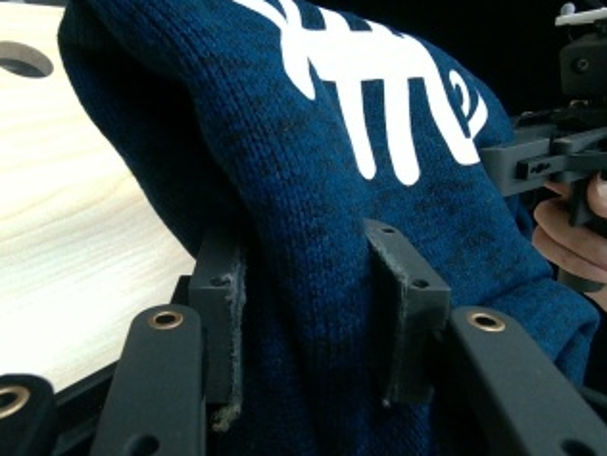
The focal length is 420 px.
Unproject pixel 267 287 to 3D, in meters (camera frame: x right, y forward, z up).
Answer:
(-0.008, 0.090, -0.013)

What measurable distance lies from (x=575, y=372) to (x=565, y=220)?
0.13 meters

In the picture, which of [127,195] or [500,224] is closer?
[500,224]

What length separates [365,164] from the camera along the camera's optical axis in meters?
0.14

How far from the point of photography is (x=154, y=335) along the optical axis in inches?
2.48

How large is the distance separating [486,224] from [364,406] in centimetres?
10.6

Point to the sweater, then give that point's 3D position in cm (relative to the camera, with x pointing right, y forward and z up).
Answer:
(315, 218), at (0.2, 8.3, 0.2)

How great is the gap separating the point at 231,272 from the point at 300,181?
2.2 centimetres

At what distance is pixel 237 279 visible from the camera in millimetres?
81

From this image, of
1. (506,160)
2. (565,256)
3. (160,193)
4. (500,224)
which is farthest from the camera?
(565,256)

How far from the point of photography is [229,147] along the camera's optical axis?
0.262 feet

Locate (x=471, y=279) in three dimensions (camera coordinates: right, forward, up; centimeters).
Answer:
(6.1, 16.0, -1.9)

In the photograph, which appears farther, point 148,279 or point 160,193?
point 148,279

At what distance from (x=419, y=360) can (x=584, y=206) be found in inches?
8.34

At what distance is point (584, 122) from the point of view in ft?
0.82

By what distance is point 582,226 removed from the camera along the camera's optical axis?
263 mm

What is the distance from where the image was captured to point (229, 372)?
0.249 feet

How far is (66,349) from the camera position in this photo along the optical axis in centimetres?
22.2
